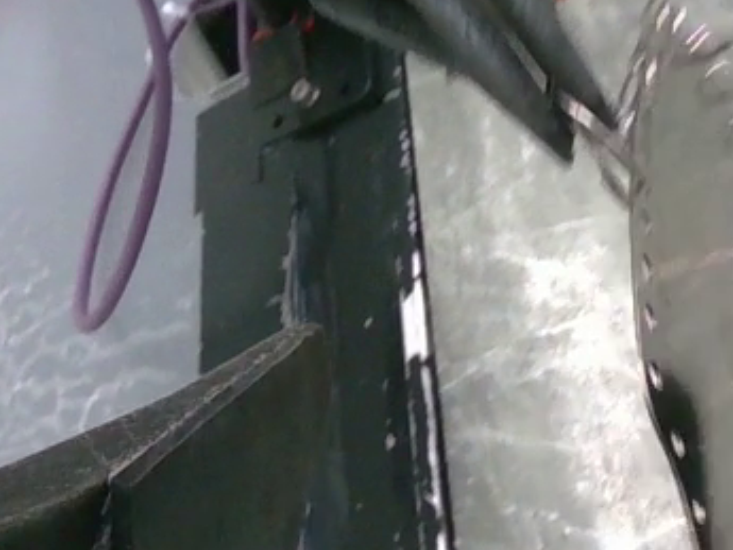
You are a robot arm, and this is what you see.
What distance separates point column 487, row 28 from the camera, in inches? 6 in
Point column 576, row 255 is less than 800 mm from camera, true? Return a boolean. true
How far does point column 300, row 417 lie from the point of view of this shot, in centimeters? 14 cm
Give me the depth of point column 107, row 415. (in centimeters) 47 cm
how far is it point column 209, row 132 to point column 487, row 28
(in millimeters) 383 mm
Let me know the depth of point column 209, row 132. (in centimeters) 51 cm
